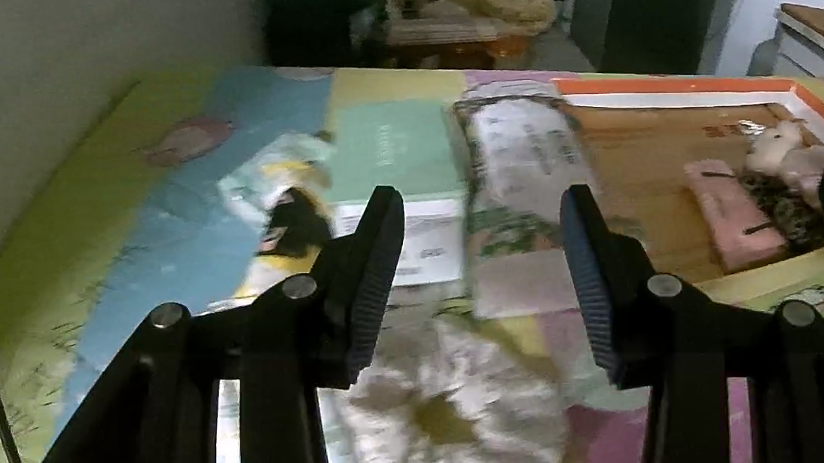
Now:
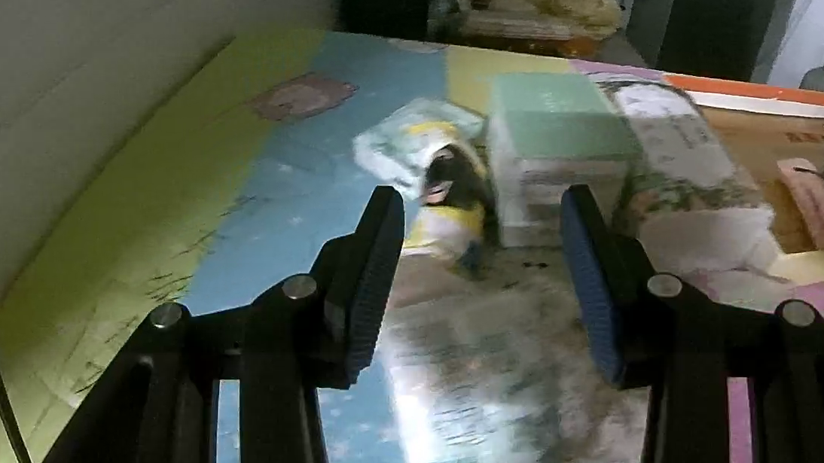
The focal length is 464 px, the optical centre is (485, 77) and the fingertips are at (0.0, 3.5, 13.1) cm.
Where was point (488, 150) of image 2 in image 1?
[332, 190]
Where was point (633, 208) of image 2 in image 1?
[472, 250]
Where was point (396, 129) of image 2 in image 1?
[255, 171]
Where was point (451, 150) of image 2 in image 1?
[293, 193]
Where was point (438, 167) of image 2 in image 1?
[279, 212]
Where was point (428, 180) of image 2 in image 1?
[270, 226]
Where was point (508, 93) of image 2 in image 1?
[347, 129]
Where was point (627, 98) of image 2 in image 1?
[486, 118]
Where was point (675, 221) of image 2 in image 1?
[512, 264]
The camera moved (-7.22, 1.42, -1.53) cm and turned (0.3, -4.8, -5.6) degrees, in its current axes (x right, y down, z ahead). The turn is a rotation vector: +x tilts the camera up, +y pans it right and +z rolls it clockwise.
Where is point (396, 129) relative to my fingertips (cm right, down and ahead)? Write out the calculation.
Same point in image 1: (255, 171)
Lens distortion: too large to triangulate
Depth by eye ≈ 29.1 cm
Right of the camera = (x − centre x) × depth ÷ focal length = (396 − 485) × 29.1 ÷ 464 = -5.6 cm
Down from the camera = (y − centre y) × depth ÷ focal length = (129 − 77) × 29.1 ÷ 464 = 3.3 cm
Offset = (right, down, depth) − fingertips = (-5.6, 3.3, 29.1) − (0.0, 3.5, 13.1) = (-5.6, -0.2, 16.0) cm
Would the fingertips close on that exact spot? no
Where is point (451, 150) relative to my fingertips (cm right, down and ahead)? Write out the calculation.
Same point in image 1: (293, 193)
Lens distortion: too large to triangulate
Depth by eye ≈ 25.6 cm
Right of the camera = (x − centre x) × depth ÷ focal length = (451 − 485) × 25.6 ÷ 464 = -1.9 cm
Down from the camera = (y − centre y) × depth ÷ focal length = (150 − 77) × 25.6 ÷ 464 = 4.0 cm
Offset = (right, down, depth) − fingertips = (-1.9, 4.0, 25.6) − (0.0, 3.5, 13.1) = (-1.9, 0.5, 12.5) cm
Would the fingertips close on that exact spot? no
